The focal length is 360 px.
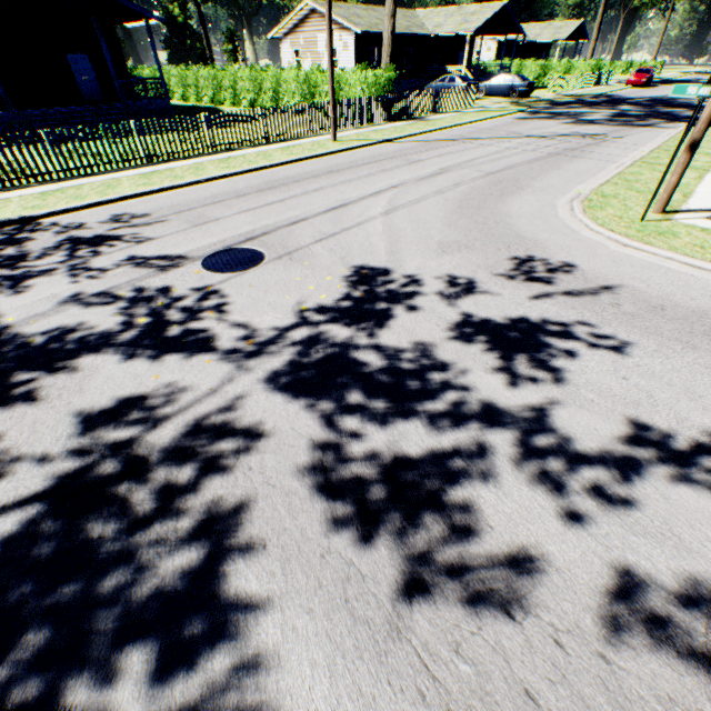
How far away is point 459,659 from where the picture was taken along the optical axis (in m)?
2.16

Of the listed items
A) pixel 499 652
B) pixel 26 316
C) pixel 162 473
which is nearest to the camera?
pixel 499 652

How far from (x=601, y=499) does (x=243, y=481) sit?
9.80 feet

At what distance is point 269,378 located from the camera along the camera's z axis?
4051mm

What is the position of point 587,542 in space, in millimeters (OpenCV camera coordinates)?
(1736, 1403, 2664)

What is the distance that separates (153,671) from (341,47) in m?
40.8

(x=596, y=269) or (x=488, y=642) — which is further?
(x=596, y=269)

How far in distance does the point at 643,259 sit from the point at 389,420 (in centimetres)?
596

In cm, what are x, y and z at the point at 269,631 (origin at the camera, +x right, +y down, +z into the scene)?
(-55, 175, 226)

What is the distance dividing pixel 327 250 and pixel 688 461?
5809 millimetres

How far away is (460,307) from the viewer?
5.16 m

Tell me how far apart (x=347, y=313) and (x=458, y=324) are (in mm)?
1541

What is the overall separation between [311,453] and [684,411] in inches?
149

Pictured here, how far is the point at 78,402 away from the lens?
149 inches

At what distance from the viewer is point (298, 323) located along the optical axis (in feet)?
16.0

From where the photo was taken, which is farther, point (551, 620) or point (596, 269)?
point (596, 269)

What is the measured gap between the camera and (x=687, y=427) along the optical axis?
3471 millimetres

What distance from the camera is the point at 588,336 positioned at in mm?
4609

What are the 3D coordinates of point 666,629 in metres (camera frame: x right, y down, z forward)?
(1.98, 1.74, 2.26)

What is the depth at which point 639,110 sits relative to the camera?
22938 millimetres

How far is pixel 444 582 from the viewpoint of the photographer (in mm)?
2469

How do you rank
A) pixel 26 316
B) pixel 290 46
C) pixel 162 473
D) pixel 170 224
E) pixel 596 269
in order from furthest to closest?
pixel 290 46
pixel 170 224
pixel 596 269
pixel 26 316
pixel 162 473

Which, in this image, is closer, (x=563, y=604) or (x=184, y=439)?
(x=563, y=604)
